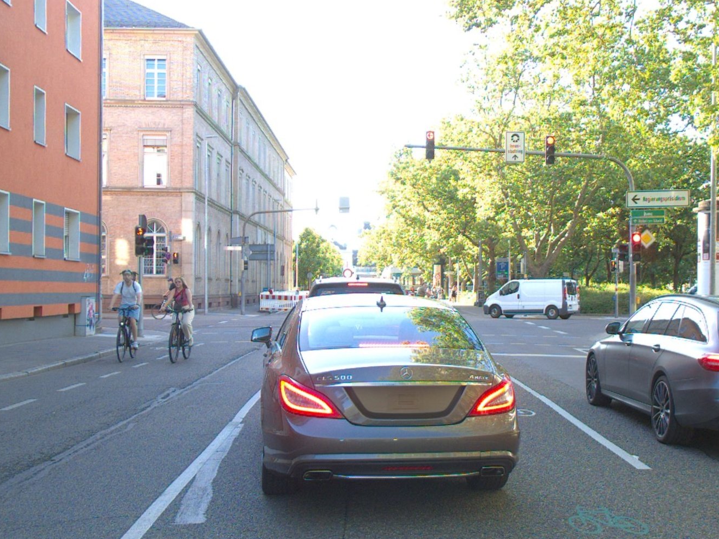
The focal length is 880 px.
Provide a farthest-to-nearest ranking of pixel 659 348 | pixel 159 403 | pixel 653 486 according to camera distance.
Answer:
pixel 159 403 → pixel 659 348 → pixel 653 486

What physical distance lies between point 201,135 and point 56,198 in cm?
2372

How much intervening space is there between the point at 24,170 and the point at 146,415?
12.7 metres

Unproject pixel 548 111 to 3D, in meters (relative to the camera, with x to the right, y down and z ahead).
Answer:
(10.96, -8.71, 50.67)

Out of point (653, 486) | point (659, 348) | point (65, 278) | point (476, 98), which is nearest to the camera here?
point (653, 486)

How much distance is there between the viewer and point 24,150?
2157 cm

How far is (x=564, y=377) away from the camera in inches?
610

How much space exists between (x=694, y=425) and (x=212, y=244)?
143 feet

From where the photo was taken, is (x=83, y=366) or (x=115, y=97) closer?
(x=83, y=366)

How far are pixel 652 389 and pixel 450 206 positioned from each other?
190 feet

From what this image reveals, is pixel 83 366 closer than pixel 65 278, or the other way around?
pixel 83 366

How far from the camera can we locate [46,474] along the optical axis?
748cm

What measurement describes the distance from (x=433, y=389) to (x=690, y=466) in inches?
126

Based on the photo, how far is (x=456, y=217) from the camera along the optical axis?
6750cm

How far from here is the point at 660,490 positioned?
6719 mm

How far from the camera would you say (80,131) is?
25.8 metres

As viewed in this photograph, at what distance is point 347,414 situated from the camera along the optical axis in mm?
5704

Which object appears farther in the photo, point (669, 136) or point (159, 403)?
point (669, 136)

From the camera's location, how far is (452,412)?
227 inches

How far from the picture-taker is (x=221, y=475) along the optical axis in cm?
720

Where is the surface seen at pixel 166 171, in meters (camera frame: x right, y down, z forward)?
(-9.71, -4.71, 44.79)

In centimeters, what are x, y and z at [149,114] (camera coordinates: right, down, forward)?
(-1051, -740, 4462)

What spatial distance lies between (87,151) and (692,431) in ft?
71.2
